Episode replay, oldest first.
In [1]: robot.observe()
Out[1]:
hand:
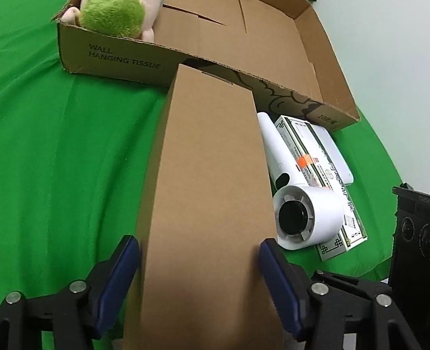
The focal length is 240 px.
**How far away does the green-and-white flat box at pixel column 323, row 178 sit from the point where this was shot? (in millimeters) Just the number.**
254

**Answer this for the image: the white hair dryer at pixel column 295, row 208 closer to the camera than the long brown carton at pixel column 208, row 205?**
No

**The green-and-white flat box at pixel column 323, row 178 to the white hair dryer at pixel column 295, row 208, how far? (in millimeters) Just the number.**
76

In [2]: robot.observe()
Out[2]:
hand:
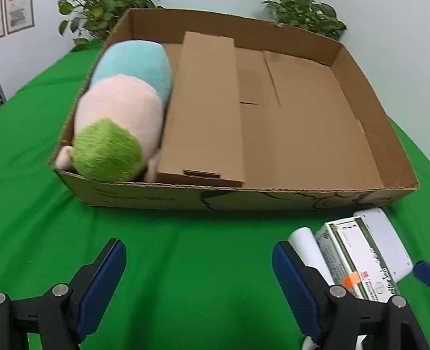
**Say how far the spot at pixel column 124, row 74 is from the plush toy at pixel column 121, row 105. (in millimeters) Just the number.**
49

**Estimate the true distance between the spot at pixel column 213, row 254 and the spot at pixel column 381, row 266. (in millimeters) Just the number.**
188

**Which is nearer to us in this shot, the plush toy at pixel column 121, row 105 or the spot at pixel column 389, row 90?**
plush toy at pixel column 121, row 105

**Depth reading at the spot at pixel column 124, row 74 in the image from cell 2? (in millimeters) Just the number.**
213

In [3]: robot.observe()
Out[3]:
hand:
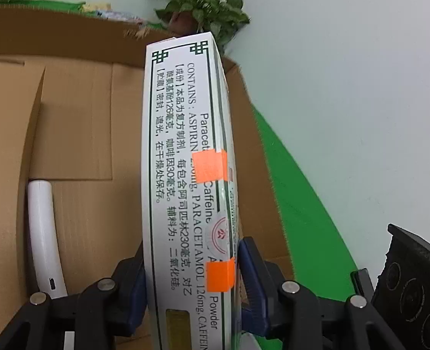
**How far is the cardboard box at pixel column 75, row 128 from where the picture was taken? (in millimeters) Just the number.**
225

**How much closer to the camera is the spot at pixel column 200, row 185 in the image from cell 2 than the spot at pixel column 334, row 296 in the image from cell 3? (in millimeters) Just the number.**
187

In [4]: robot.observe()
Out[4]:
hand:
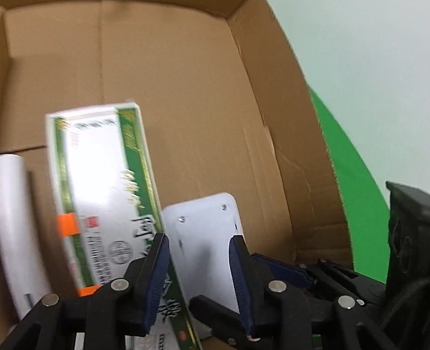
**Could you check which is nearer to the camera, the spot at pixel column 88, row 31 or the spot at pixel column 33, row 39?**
spot at pixel column 33, row 39

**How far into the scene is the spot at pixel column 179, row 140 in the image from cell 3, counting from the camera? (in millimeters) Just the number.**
97

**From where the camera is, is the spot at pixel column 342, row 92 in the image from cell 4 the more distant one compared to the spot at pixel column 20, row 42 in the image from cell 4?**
Yes

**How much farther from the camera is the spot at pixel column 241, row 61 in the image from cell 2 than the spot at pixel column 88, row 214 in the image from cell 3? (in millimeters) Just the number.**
215

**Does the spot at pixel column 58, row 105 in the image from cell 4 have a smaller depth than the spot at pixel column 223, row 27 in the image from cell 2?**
Yes

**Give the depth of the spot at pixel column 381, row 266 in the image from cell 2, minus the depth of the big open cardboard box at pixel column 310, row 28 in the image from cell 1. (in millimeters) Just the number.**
-269

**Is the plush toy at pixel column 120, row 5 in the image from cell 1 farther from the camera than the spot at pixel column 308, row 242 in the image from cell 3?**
No

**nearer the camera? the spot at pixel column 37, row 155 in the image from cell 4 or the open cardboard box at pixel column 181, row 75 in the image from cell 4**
spot at pixel column 37, row 155 in the image from cell 4

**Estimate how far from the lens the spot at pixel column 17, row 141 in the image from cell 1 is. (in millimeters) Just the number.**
151

